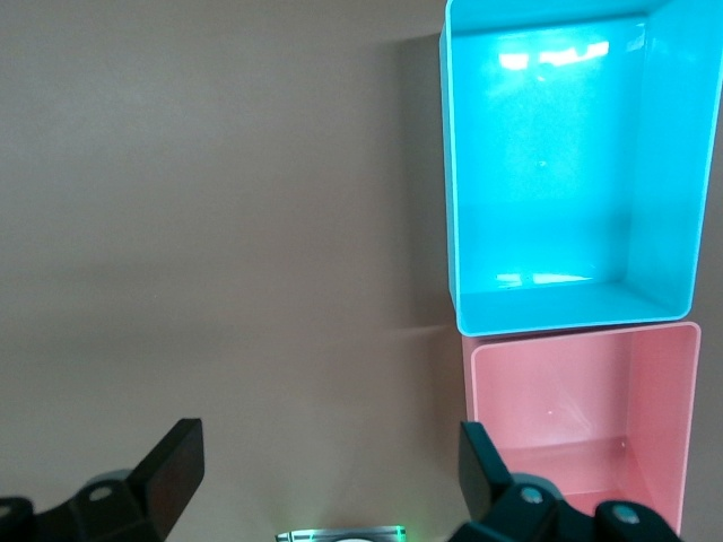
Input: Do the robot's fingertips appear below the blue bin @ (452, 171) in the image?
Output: Yes.
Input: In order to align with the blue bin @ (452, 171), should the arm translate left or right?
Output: Hmm, right.
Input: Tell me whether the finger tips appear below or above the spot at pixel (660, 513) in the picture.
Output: The finger tips appear above the spot at pixel (660, 513) in the picture.
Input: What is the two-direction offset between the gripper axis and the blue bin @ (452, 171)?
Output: Shift 3.7 inches right and 4.9 inches up.
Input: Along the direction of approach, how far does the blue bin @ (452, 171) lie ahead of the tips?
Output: Around 10.1 inches forward.
